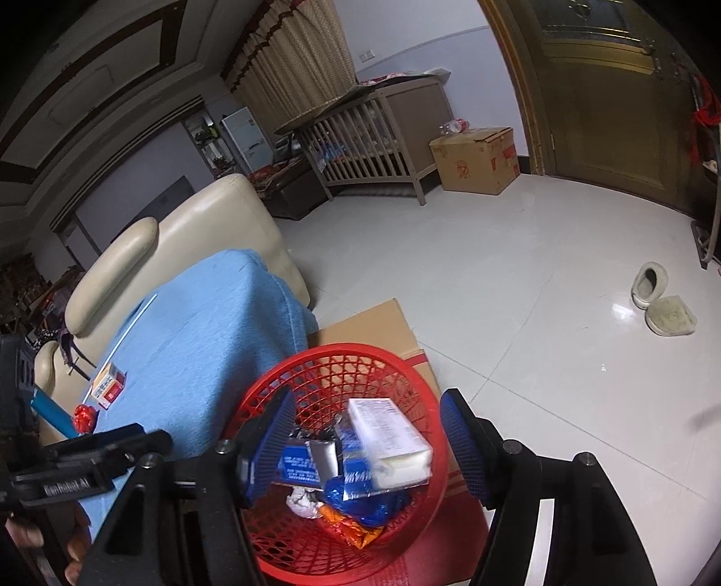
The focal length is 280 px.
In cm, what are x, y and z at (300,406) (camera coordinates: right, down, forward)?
(-8.1, 11.3, 33.4)

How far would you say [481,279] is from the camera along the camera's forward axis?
1081 millimetres

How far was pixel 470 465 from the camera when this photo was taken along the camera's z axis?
0.081m

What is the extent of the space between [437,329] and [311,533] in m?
0.851

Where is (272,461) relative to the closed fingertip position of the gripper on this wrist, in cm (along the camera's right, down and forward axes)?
(-3.5, 1.6, -4.1)

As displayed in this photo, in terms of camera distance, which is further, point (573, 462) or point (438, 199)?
point (438, 199)

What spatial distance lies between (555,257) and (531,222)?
1.040 feet

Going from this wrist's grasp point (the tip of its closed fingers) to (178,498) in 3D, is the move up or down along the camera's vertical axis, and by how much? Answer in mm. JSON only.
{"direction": "down", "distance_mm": 22}

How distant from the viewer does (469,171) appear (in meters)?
1.508

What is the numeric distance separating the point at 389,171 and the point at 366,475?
1984 millimetres

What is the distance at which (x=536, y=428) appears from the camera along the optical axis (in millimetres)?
607

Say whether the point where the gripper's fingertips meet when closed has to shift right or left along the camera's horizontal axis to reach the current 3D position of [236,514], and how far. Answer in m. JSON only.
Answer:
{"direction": "left", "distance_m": 0.033}

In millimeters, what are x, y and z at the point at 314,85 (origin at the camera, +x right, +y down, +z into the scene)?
(-531, -2511, 2192)

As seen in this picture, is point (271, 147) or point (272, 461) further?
point (271, 147)

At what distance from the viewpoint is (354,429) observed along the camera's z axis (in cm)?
25.8

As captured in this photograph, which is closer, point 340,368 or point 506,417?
point 340,368

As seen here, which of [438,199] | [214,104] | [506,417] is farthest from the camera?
[214,104]

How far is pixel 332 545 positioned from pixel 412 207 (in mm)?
1892

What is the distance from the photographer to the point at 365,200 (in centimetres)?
222.1

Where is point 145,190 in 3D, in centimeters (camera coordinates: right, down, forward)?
(-349.1, -202.2, 306.0)

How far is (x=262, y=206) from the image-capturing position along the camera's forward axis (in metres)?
0.940

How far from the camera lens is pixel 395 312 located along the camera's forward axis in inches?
18.92

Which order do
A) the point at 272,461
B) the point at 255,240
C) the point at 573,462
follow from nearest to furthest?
the point at 573,462, the point at 272,461, the point at 255,240

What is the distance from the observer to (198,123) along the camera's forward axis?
320.9 centimetres

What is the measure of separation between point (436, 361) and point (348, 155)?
1.786m

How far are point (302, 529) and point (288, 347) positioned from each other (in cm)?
25.4

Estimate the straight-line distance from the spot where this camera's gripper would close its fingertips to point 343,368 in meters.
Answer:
0.177
